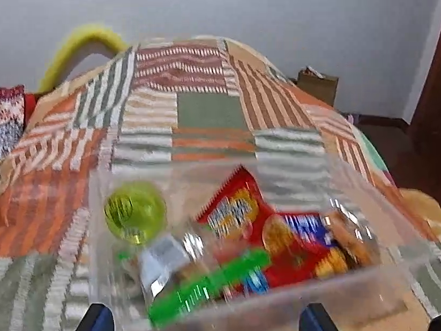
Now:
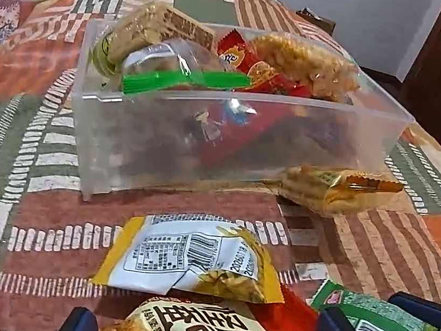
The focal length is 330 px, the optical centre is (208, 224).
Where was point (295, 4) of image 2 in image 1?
[296, 62]
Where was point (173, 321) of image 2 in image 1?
out of view
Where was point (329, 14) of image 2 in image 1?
[330, 68]
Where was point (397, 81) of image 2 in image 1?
[404, 123]
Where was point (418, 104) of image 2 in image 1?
[427, 144]
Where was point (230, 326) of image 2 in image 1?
out of view
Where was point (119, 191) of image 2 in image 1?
out of view
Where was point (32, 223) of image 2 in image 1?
out of view
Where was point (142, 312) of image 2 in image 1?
out of view
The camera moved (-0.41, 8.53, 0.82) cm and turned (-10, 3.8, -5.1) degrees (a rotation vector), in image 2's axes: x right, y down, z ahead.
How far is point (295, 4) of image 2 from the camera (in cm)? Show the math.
Same point in image 1: (296, 62)
Lens distortion: too large to triangulate
Depth ≈ 146.6 cm
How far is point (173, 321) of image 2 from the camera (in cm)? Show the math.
Same point in image 1: out of view, so can't triangulate
Depth ≈ 12.3 cm
